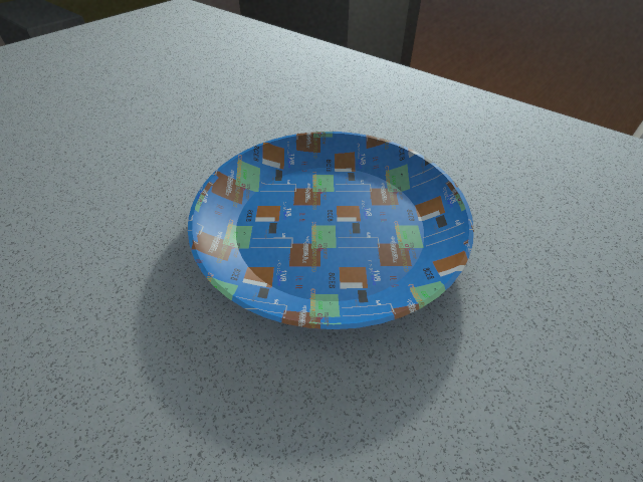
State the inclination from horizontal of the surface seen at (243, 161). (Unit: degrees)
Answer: About 39°.
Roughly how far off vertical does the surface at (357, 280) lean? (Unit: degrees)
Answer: About 90°.
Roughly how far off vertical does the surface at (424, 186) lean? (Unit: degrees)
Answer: About 58°.
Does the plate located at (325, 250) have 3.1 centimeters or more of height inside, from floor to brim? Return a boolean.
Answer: False
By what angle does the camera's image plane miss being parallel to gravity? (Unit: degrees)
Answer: About 47°.
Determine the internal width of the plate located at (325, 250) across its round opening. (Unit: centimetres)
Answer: About 20.5 centimeters.
